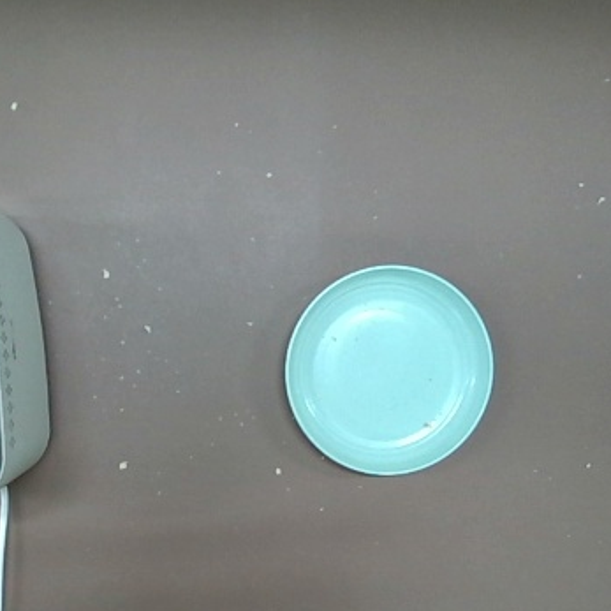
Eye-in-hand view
**Question:** To push the toaster off the nearer of the photo's left and right edges, which side of it do I poke, right or left?
**Answer:** right

**Question:** Hit the toaster from its right side, as seen in the image: would it move toward the picture's middle?
**Answer:** no

